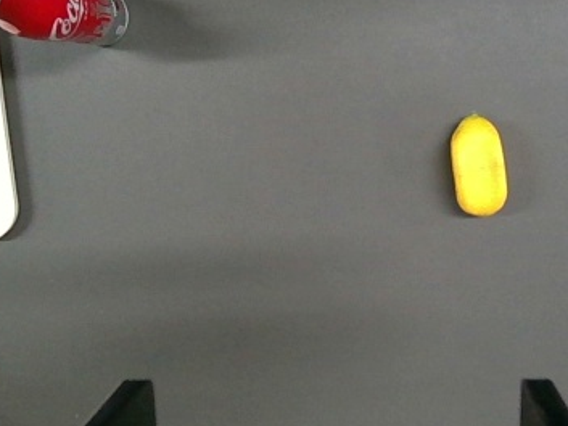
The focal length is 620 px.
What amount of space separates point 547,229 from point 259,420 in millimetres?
332

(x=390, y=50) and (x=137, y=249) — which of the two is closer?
(x=390, y=50)

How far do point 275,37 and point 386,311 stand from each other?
0.271 meters

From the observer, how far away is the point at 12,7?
414mm

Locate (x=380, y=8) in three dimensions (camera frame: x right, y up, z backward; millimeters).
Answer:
(84, 178, -526)

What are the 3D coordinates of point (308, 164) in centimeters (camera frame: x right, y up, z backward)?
(2.3, 4.4, -56.4)

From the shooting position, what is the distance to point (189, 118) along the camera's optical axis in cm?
57.1

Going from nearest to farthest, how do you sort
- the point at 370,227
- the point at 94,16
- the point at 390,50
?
the point at 94,16 → the point at 390,50 → the point at 370,227

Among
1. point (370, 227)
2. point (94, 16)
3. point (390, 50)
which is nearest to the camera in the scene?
point (94, 16)

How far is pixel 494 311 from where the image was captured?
568mm

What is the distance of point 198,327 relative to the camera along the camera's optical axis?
24.07 inches

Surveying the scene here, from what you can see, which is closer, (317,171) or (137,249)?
(317,171)

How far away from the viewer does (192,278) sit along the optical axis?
602 millimetres

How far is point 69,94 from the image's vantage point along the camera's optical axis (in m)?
0.581

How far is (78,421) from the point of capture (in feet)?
2.131

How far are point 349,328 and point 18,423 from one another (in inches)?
13.45

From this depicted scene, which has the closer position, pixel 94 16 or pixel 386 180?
pixel 94 16

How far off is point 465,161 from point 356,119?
0.108 m

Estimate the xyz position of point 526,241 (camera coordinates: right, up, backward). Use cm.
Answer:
(22.4, -2.7, -55.0)

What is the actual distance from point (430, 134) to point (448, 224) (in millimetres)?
85

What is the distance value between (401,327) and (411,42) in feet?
0.865

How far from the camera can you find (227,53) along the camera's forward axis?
55.4 centimetres

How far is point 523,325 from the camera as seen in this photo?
0.567 m
